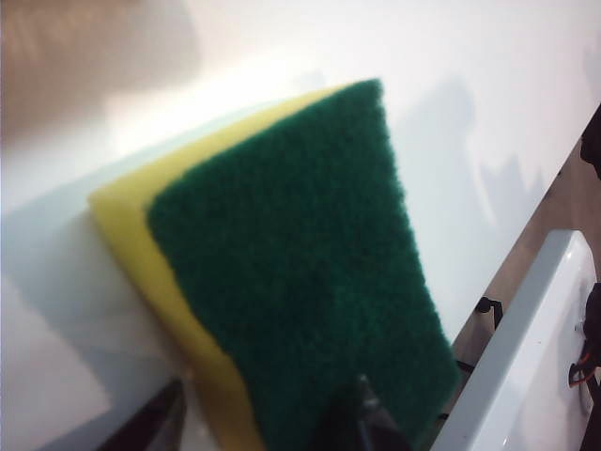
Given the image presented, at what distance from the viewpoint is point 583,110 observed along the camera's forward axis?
0.33 meters

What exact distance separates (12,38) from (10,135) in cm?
1.8

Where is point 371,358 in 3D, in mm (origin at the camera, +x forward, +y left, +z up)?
(109, -16, -34)

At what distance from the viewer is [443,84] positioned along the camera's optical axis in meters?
0.18

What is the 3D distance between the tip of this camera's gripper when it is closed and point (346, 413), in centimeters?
1.9

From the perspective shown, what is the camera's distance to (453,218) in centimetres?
19.7

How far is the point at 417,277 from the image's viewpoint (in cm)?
12.2

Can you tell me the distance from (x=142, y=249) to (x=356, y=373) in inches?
2.32

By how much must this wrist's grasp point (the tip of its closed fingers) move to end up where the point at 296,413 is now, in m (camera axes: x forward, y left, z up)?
(0.002, -0.006, -0.004)

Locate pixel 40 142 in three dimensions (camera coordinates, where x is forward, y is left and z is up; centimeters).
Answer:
(8.3, 5.2, 1.6)

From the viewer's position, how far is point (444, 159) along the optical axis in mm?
189

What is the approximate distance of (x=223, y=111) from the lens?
11.1cm

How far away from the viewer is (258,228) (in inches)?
3.45

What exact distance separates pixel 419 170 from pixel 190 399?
121mm

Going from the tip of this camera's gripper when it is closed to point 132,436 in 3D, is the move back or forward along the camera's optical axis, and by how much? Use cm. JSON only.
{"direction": "back", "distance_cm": 1.8}

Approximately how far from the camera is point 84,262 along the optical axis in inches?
3.53

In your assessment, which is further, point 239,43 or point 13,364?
point 239,43

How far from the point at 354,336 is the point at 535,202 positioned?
0.21 meters

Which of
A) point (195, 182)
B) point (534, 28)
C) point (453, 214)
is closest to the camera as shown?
point (195, 182)

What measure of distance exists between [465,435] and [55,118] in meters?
0.26

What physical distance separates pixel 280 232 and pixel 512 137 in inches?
7.72

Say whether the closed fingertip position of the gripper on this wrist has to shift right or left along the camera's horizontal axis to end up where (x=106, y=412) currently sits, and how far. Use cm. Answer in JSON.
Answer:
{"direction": "left", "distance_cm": 3.5}

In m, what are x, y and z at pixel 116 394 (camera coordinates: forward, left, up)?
(0.096, 0.043, -0.037)

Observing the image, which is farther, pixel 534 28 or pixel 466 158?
pixel 534 28

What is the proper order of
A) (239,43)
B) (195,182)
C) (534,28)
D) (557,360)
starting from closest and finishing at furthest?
(195,182)
(239,43)
(534,28)
(557,360)

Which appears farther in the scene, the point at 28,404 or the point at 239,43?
the point at 239,43

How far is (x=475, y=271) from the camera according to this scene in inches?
8.48
